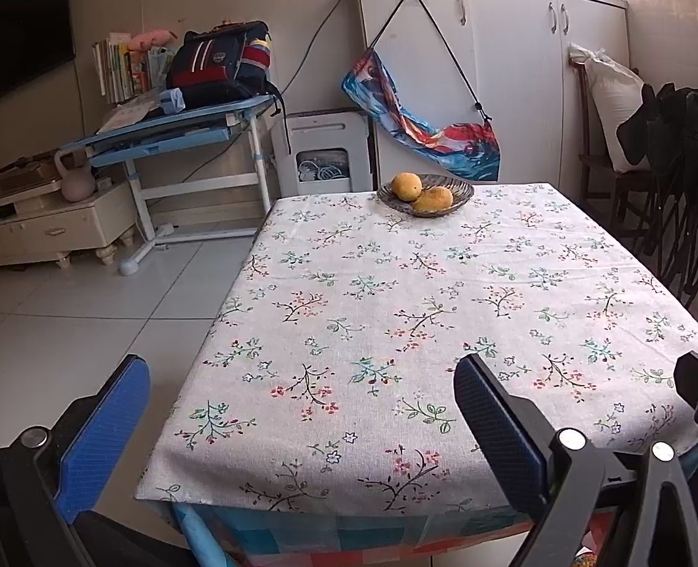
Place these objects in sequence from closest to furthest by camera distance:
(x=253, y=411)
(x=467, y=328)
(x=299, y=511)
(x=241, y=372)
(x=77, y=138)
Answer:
(x=299, y=511) → (x=253, y=411) → (x=241, y=372) → (x=467, y=328) → (x=77, y=138)

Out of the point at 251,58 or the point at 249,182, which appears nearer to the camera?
the point at 251,58

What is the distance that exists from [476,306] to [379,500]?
0.670 ft

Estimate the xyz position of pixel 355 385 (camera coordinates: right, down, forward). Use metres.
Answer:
(0.006, 0.076, 0.278)

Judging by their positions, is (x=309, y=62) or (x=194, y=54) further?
(x=309, y=62)

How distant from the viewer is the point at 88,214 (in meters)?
1.266

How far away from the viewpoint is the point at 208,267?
1.357m

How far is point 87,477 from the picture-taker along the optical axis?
6.0cm

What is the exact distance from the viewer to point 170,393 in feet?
2.733

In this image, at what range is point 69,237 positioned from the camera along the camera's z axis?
4.345 feet

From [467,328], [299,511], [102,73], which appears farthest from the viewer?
[102,73]

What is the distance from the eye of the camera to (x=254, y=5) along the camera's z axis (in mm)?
1193

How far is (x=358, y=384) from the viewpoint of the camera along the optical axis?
27.8 cm

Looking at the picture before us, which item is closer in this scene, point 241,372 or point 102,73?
point 241,372

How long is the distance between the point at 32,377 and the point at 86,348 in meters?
0.216

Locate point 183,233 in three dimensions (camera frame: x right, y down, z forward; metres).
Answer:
(-0.744, -0.218, 1.589)

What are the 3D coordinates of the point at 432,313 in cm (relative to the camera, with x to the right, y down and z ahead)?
(7.8, 2.8, 34.9)

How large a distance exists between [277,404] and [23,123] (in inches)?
88.03

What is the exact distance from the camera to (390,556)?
342mm

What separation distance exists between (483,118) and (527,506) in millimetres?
1417

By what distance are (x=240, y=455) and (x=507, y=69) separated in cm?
145.5

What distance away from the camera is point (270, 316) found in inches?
14.06

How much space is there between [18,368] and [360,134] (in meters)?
1.458
